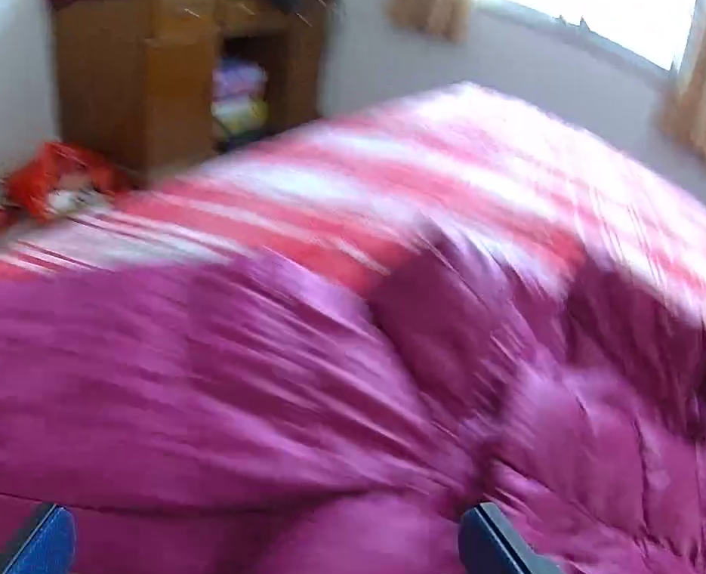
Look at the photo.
Along the camera's viewing axis, point x=531, y=176 is 56.6 centimetres out.
Of point x=482, y=150 and point x=125, y=531, the one in front from the camera's view is point x=125, y=531.
In this image, point x=255, y=12 is behind point x=271, y=223 by roughly 120.3 centimetres.
